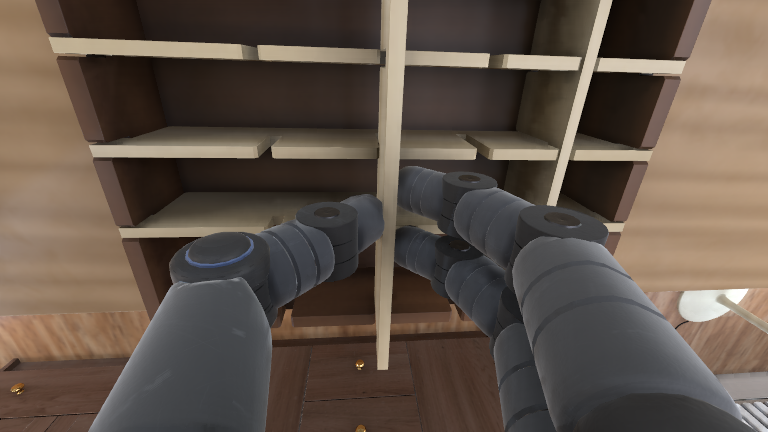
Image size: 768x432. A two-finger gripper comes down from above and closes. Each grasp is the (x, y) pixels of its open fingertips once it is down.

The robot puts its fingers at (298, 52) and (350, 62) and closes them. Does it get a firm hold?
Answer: No

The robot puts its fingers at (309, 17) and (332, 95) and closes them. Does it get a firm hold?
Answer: Yes

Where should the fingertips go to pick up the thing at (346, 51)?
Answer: [[323, 27], [325, 85]]

